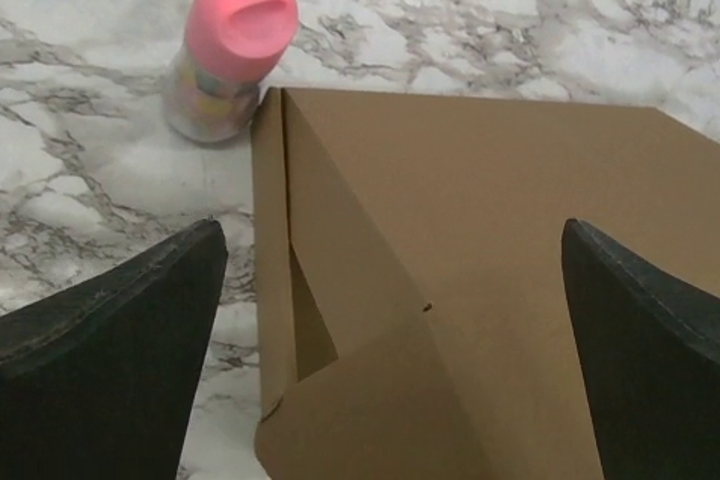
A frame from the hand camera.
Question: Is the paper box at x=423, y=189 inside 90 mm of the manipulator's finger tips?
Answer: No.

Question: Quick one: fingertip distance to the small bottle at x=240, y=26?
Answer: 143 mm.

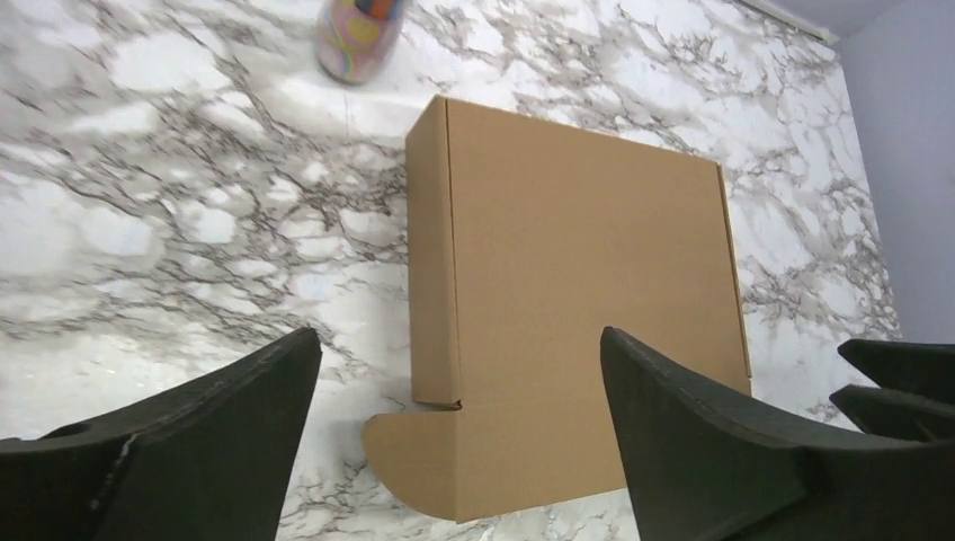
Question: Is the paper box at x=571, y=239 inside 400 mm of the manipulator's finger tips?
Answer: Yes.

Question: Quick one: fingertip distance to the small bottle at x=359, y=23?
Answer: 213 mm.

